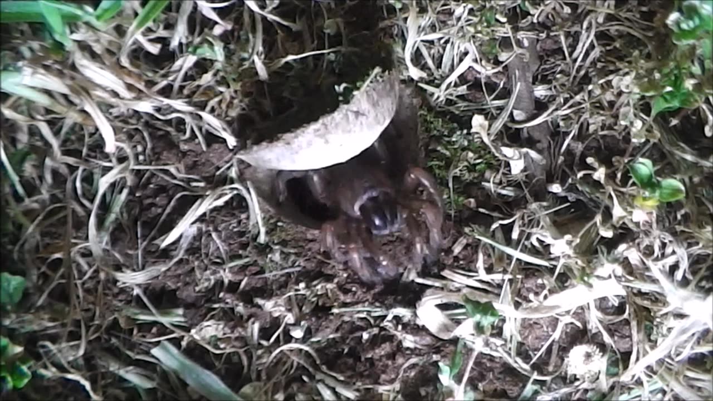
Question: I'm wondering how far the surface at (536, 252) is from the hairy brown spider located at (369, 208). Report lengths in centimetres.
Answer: I'd say 3.5cm.

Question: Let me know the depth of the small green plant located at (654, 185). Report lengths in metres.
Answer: It's 0.211m away.

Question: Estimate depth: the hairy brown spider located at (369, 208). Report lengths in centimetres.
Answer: Roughly 23.3cm from the viewpoint.

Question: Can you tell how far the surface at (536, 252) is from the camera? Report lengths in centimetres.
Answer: Close to 22.0cm.

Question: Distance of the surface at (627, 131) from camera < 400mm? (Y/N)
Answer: Y

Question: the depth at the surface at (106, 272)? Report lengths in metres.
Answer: The surface at (106, 272) sits about 0.211m away.

